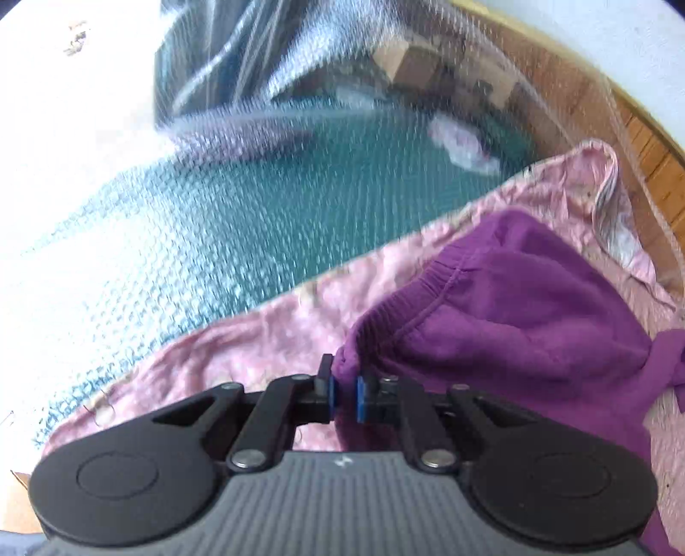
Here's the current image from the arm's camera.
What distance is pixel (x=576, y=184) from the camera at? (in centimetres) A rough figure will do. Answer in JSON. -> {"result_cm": 37}
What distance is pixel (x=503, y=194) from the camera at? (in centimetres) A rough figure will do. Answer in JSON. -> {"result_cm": 37}
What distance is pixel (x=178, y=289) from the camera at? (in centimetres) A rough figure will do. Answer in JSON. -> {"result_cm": 23}
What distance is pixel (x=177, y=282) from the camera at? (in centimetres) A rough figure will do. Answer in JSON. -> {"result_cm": 24}
